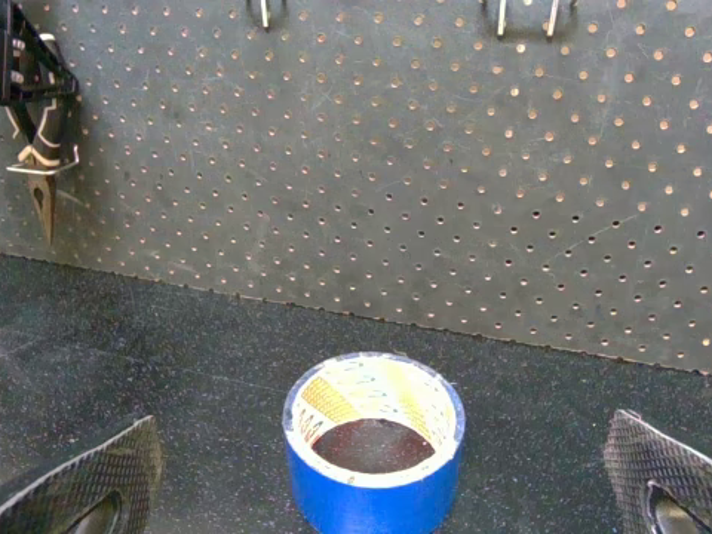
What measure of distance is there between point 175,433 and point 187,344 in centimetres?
8.8

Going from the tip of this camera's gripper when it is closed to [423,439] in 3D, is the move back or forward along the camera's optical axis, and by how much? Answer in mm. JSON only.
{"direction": "forward", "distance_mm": 189}

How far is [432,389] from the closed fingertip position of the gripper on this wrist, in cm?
16.6

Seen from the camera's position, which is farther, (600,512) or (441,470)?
(600,512)

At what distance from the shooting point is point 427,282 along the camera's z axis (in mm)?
369

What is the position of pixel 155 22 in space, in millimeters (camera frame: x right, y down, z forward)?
(-142, -174, 354)

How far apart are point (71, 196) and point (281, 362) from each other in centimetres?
25.1

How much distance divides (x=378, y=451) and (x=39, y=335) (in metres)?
0.281

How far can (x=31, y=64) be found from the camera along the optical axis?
34.6 cm

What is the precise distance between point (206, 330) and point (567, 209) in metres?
0.281

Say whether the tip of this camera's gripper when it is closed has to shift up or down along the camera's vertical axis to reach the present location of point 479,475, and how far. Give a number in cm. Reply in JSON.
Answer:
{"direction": "down", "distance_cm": 8.5}

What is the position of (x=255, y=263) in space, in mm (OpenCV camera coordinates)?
(-83, -3, 411)

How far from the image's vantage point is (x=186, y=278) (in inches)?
17.28

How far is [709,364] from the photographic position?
325mm

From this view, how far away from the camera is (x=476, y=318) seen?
0.369 m

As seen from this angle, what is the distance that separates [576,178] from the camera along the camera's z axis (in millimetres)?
307

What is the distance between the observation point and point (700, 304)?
0.312 m

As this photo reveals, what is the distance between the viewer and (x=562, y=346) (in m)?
0.355

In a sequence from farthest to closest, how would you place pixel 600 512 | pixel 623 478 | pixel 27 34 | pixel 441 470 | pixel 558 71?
pixel 27 34
pixel 558 71
pixel 600 512
pixel 441 470
pixel 623 478

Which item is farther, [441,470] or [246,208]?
[246,208]

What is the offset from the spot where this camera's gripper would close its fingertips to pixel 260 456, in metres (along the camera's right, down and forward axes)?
(-0.061, 0.077, 0.182)

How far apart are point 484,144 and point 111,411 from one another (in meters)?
0.294

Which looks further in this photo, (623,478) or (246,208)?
(246,208)

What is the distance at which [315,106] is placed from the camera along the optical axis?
342mm

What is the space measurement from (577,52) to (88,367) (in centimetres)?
38.2

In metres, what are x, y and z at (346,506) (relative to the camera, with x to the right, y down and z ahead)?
(-0.004, 0.103, 0.208)

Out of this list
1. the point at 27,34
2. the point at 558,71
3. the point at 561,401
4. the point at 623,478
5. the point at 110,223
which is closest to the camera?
the point at 623,478
